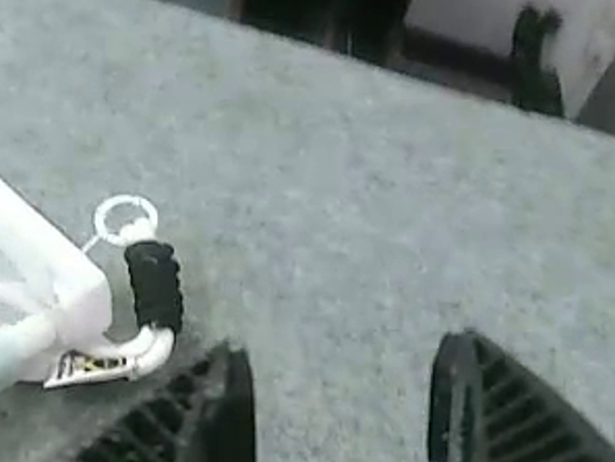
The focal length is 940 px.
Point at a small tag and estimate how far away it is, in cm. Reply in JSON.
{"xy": [75, 367], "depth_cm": 31.6}
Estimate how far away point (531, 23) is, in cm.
164.1
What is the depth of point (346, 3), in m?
1.69
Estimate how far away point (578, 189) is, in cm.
46.3
